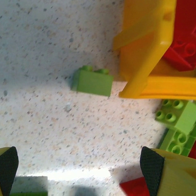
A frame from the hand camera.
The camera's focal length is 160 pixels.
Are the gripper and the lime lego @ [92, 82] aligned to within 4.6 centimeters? Yes
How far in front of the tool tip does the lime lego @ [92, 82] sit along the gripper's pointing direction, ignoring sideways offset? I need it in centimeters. 6.4
